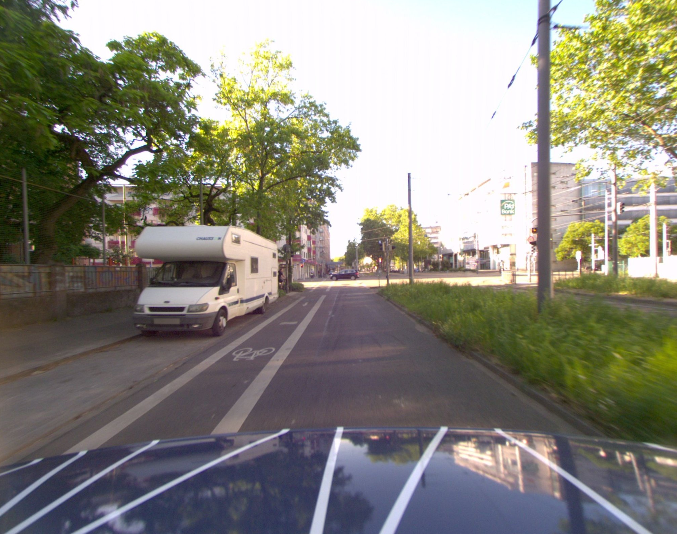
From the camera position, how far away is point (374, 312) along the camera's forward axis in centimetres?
1171

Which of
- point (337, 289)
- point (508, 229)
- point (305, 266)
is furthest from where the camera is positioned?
point (508, 229)

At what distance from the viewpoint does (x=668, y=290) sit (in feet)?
38.3

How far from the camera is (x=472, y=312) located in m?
7.17

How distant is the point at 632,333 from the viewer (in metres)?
4.40

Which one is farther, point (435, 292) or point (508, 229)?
point (508, 229)

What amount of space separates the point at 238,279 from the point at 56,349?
13.7ft

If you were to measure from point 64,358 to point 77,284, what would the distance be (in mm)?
5536

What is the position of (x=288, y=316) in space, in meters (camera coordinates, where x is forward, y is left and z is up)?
(11.40, 1.84, -1.84)

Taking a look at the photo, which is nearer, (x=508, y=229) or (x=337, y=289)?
(x=337, y=289)

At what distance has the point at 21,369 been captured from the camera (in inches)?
211

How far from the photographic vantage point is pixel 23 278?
335 inches

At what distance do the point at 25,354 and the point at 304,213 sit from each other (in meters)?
23.0

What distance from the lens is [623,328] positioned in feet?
15.2

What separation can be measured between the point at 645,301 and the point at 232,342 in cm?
1488

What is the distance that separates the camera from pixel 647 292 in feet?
41.7

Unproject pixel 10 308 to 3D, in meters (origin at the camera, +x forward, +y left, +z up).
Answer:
(8.11, 8.60, -1.08)

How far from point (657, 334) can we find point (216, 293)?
8.41 metres

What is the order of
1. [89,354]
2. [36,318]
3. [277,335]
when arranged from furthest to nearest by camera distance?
1. [36,318]
2. [277,335]
3. [89,354]

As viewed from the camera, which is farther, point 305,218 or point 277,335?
point 305,218

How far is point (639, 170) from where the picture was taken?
16605 mm

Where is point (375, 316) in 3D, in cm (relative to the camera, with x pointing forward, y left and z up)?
(1070, -128, -173)

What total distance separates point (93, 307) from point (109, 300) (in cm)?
74
